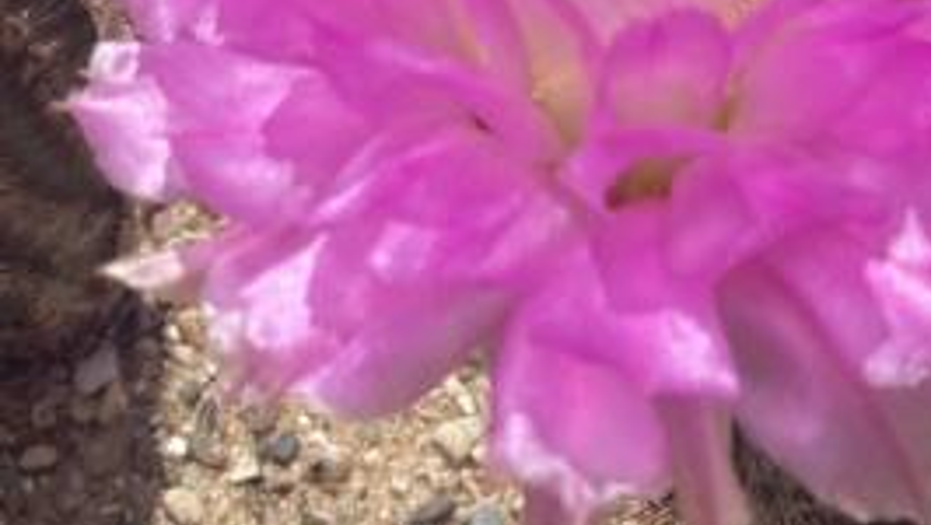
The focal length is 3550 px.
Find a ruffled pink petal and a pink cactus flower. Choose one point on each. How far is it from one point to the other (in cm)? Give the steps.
Ruffled pink petal: pixel (831, 386), depth ≈ 30.6 cm
Pink cactus flower: pixel (652, 57), depth ≈ 31.4 cm
Difference in the image plane ≈ 3.2 cm
Depth difference = 31.4 - 30.6 = 0.8 cm
Total distance = √(difference in the image plane² + depth difference²) = √(3.2² + 0.8²) = 3.3 cm
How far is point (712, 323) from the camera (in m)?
0.304
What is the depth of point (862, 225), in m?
0.308
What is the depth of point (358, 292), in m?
0.307
